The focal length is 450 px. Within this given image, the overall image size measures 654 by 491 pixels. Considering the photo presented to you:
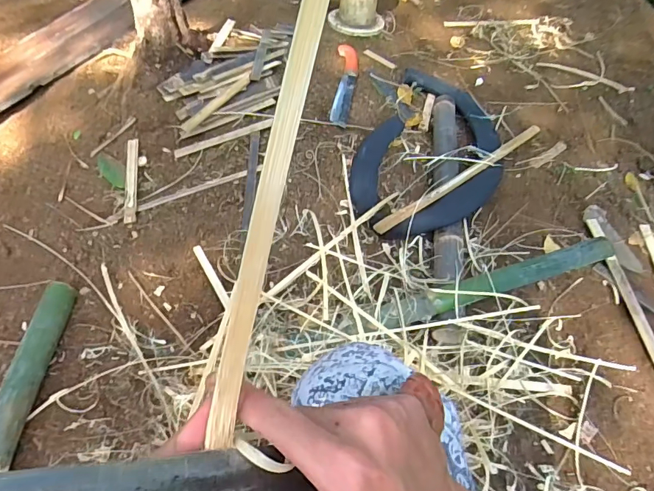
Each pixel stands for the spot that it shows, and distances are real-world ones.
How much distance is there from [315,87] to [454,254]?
0.686 m

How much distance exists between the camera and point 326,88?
1.307 m

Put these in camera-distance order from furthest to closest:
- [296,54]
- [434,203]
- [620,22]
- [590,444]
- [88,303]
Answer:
[620,22], [434,203], [88,303], [590,444], [296,54]

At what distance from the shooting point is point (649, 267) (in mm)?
990

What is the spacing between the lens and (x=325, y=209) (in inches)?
41.71

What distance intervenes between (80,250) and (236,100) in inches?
20.26

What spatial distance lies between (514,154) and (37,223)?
3.895 feet

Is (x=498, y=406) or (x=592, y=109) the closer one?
(x=498, y=406)

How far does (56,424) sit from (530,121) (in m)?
1.355

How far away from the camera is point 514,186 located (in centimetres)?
114.1

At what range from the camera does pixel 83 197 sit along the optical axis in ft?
3.524

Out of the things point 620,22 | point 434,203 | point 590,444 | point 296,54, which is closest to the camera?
point 296,54

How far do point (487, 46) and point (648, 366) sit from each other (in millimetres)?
1188

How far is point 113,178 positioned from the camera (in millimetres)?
1090

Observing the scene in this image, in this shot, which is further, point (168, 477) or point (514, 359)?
point (514, 359)

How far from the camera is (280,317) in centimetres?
89.0

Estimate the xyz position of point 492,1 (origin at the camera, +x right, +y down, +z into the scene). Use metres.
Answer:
(0.679, -1.001, 1.826)

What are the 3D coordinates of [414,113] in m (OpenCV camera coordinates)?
(0.257, -0.388, 1.316)

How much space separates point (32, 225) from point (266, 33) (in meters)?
0.821

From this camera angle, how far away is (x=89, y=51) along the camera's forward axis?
4.583 feet

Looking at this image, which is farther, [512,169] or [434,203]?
[512,169]

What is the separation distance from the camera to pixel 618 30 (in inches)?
67.48

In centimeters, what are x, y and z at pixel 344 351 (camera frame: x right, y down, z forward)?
(1.6, 9.4, 40.1)
